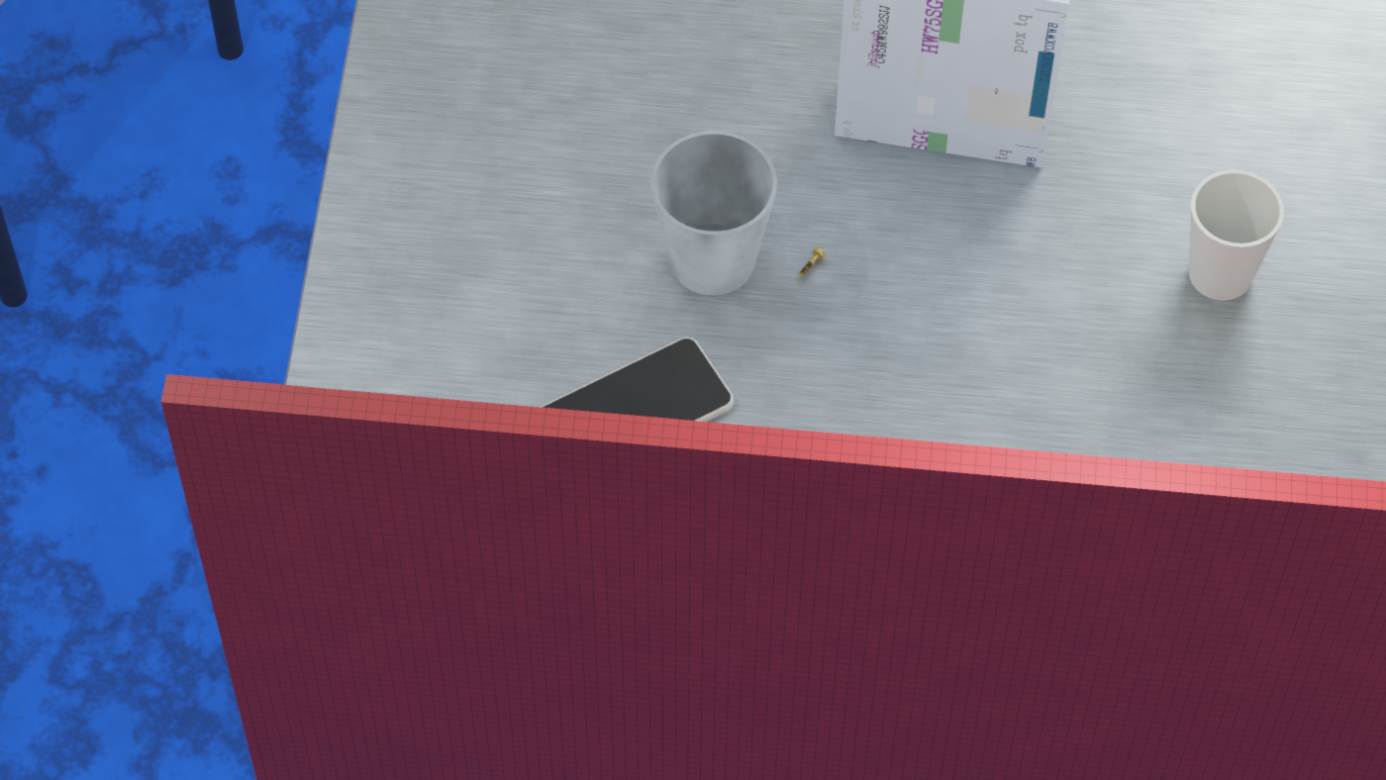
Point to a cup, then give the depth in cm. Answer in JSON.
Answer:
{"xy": [713, 208], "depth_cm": 252.9}

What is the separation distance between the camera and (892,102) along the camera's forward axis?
2.539 m

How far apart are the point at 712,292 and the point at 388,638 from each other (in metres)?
0.372

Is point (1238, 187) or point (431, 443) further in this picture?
point (1238, 187)

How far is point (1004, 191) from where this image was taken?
2.565 m

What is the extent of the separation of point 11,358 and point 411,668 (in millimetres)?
1272

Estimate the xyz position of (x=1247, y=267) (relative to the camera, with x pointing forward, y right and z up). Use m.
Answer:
(2.470, 0.403, 0.089)

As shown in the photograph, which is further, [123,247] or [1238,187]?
[123,247]

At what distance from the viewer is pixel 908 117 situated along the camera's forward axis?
8.370 ft

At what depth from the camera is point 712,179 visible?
250.5 centimetres

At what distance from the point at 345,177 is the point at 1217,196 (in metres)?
0.652

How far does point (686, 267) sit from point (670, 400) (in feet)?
0.331

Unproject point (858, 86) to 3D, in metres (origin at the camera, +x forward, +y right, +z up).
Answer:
(2.530, 0.123, 0.226)

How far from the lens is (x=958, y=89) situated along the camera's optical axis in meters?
2.510

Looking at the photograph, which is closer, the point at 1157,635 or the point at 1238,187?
the point at 1157,635

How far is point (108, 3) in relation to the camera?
375.6 cm

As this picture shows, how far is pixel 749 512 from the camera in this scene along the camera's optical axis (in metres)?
2.135

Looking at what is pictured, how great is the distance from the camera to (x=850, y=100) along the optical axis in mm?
2547
